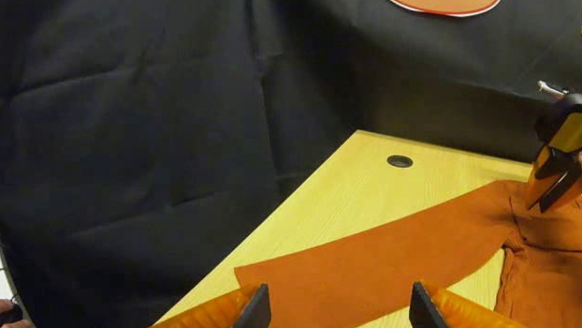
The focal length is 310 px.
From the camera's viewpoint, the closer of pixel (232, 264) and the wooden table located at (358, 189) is pixel (232, 264).
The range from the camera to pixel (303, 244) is 37 centimeters.
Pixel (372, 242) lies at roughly 36 centimeters from the camera.
